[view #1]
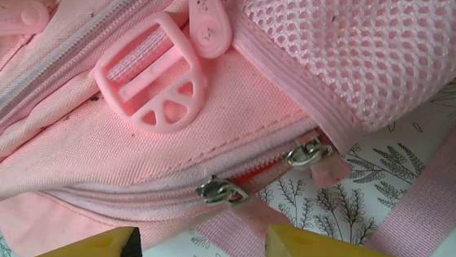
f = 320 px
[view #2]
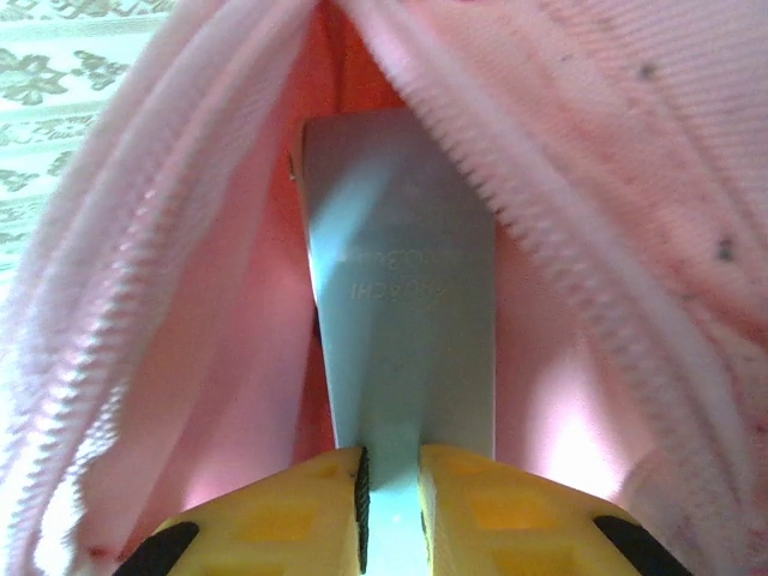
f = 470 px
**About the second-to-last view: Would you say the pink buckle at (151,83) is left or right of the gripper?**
Left.

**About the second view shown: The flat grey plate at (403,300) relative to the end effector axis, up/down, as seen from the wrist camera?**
Up 3.1 centimetres.

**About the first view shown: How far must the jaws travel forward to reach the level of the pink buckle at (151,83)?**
3.2 centimetres.

